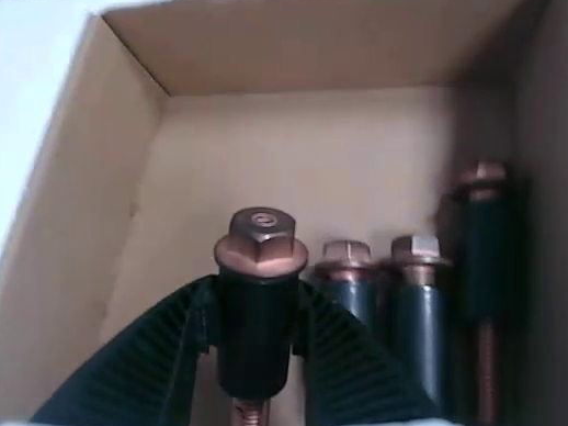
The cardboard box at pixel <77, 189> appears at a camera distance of 6.9 inches.
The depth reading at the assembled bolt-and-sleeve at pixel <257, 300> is 4.3 inches.
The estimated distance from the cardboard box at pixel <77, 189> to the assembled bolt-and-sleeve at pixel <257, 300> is 3.9 inches.
